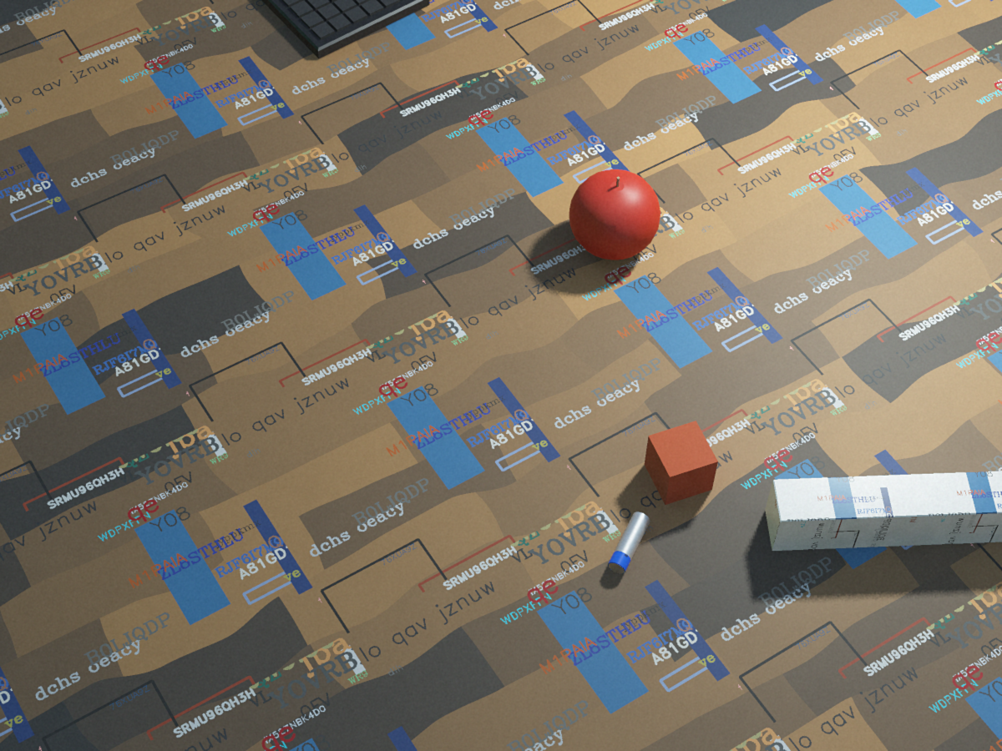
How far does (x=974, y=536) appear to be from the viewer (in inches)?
50.36

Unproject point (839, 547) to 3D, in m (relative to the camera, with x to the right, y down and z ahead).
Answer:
(0.261, 0.133, 1.282)

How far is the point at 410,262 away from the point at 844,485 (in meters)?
0.427

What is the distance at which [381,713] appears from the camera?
1198 millimetres

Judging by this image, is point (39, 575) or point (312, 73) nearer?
point (39, 575)

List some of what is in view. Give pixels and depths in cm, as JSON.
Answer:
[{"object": "battery", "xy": [629, 542], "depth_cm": 126.8}]

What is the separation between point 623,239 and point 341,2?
0.417 meters

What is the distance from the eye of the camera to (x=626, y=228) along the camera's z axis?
1400mm

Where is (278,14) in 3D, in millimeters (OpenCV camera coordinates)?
(-217, -352, 1625)

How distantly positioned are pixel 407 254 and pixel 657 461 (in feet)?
1.027

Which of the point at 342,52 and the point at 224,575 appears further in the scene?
the point at 342,52

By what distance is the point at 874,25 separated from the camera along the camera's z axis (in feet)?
5.361

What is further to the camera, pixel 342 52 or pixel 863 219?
pixel 342 52

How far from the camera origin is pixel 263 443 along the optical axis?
4.382 feet

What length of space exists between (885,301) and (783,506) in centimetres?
26.6

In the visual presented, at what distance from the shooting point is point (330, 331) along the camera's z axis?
4.603 ft

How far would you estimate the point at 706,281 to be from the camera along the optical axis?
144.0cm

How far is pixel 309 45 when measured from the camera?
1598mm
